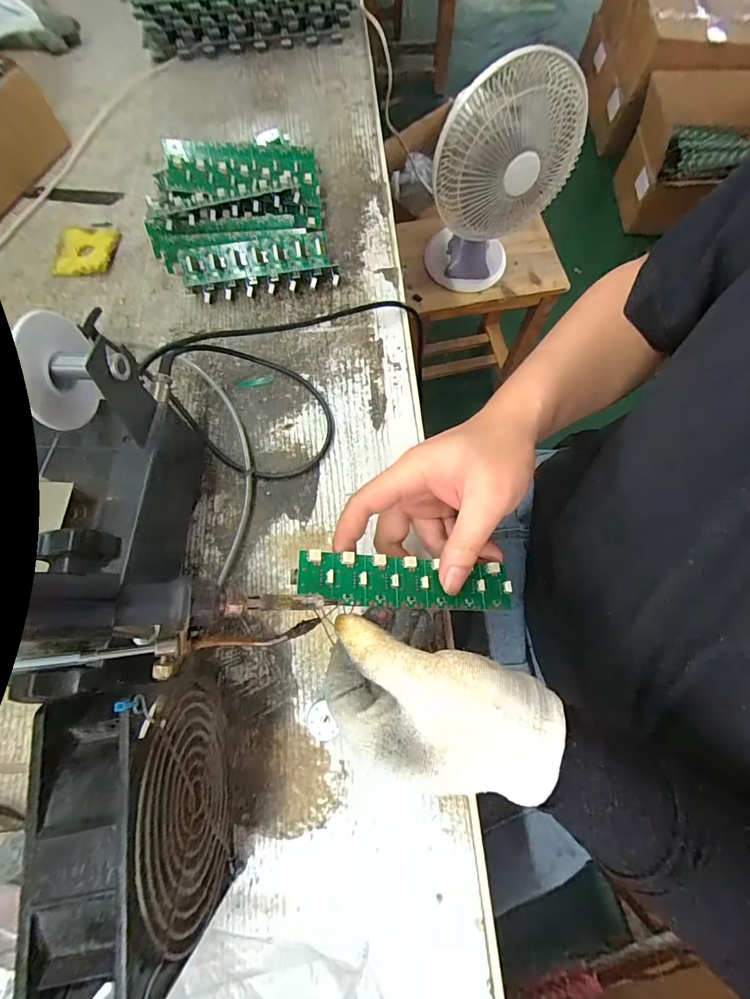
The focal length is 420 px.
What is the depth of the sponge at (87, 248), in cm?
42.2
